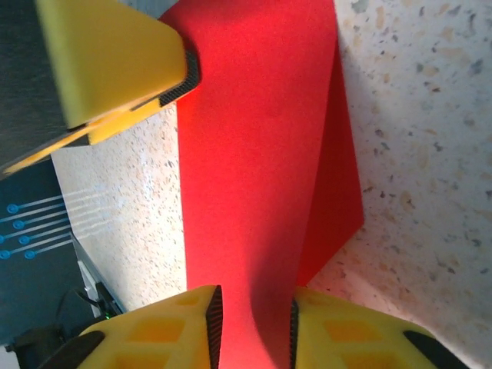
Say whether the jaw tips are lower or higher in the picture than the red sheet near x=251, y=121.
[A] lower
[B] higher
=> [A] lower
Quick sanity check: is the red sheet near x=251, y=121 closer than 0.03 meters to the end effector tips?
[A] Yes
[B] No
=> [B] No
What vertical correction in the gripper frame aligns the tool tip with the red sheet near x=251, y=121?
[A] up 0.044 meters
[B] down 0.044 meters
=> [A] up 0.044 meters
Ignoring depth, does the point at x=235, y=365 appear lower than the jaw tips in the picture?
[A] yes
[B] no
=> [A] yes
